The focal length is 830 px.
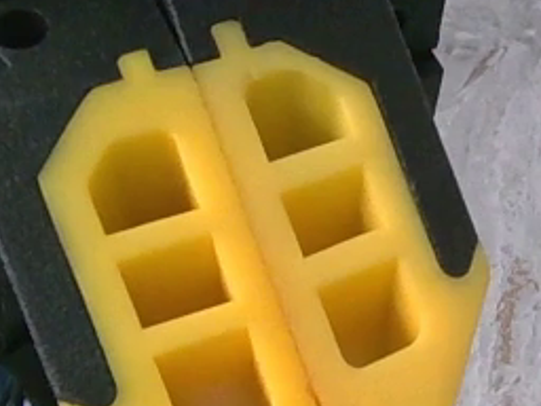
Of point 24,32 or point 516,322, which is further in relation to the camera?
point 516,322

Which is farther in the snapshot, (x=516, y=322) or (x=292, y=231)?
(x=516, y=322)

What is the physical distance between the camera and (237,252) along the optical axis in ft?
0.306

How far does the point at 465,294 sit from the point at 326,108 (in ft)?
0.092

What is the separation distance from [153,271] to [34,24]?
0.034m

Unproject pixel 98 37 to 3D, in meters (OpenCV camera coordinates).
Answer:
(-0.019, -0.019, 0.102)

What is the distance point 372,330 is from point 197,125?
1.26 inches

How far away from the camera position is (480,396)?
393mm

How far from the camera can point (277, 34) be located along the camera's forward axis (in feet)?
0.332

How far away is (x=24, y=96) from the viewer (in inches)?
3.82

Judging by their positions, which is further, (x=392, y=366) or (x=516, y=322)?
(x=516, y=322)

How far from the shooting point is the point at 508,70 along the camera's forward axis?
0.576 meters

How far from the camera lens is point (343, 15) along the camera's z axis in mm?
103

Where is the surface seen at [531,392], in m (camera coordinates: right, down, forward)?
(0.126, 0.091, 0.382)

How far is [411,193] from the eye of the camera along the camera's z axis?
9.7 centimetres

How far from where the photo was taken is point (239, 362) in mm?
95

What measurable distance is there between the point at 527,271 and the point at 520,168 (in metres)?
0.087

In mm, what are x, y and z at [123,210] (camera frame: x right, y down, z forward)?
(-17, 1, 101)

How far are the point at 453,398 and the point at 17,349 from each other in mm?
387

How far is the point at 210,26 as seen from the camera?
3.96 inches
